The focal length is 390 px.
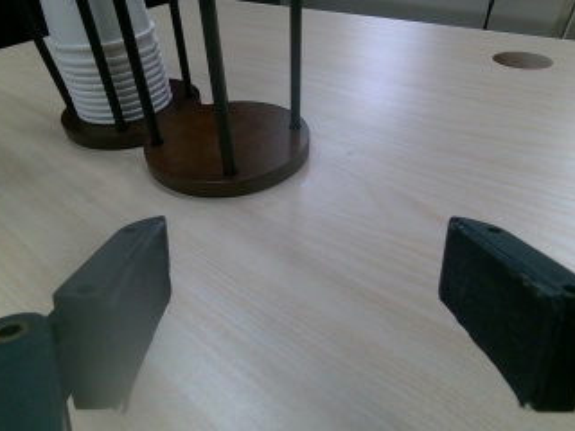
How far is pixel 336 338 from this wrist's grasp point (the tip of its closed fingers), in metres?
0.056

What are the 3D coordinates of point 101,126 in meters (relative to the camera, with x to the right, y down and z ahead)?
(-0.132, -0.063, 0.271)

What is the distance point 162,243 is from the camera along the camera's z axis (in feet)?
0.299

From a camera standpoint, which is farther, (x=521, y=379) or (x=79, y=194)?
(x=79, y=194)

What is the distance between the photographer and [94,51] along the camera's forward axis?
23.0 cm

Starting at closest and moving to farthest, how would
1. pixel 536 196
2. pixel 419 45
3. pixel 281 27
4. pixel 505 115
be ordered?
pixel 536 196 → pixel 505 115 → pixel 419 45 → pixel 281 27

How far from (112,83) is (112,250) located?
0.676 ft

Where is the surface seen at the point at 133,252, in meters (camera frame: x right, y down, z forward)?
(-0.031, 0.007, 0.077)

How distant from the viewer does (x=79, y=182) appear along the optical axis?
238mm

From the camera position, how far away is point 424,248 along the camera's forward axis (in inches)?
7.24

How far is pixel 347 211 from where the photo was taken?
0.207 m

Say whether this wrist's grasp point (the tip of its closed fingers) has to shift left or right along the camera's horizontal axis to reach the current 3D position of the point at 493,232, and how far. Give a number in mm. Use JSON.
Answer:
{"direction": "right", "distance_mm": 44}

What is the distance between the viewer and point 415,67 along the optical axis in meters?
0.364

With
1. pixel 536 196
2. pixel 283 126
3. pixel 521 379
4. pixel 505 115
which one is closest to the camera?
pixel 521 379

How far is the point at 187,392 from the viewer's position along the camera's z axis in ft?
0.437

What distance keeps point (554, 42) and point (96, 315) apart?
492 millimetres

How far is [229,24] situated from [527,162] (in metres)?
0.424

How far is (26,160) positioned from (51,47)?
0.078 meters

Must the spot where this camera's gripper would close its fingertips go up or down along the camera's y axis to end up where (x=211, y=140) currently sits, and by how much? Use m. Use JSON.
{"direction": "up", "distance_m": 0.054}

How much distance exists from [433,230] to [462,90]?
0.593ft

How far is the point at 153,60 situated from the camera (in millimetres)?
272

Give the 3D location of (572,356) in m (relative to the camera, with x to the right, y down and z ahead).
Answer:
(0.049, 0.024, 0.069)

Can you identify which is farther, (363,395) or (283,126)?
(283,126)

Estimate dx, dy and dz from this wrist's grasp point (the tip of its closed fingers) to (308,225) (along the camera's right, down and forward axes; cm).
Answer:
(0.6, -0.1, 8.7)

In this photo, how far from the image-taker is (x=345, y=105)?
307 millimetres

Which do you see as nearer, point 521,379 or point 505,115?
point 521,379
